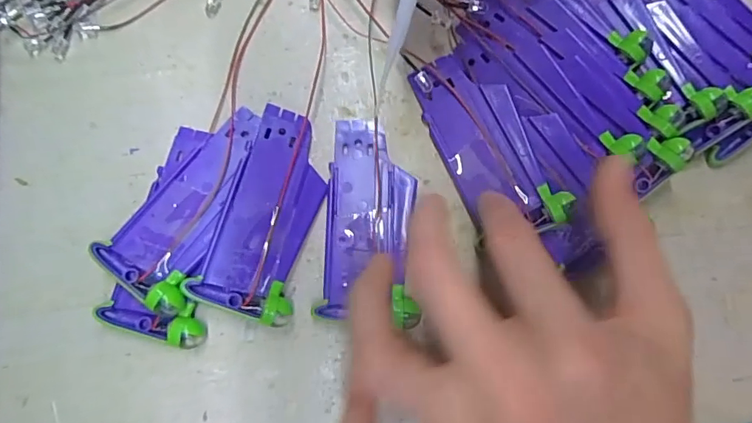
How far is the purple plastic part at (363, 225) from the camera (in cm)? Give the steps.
Edges: (363, 118), (339, 318)
True size: about 8.9 cm
Size in pixels = sqrt((363 - 339)^2 + (318 - 118)^2) = 201 px
Focal length: about 480 px
Distance = focal length * true size / size in pixels = 480 * 8.9 / 201 = 21.3 cm
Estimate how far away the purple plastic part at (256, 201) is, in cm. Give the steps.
Edges: (301, 115), (213, 305)
True size: about 9.0 cm
Size in pixels = sqrt((301 - 213)^2 + (305 - 115)^2) = 209 px
Distance = focal length * true size / size in pixels = 480 * 9.0 / 209 = 20.7 cm
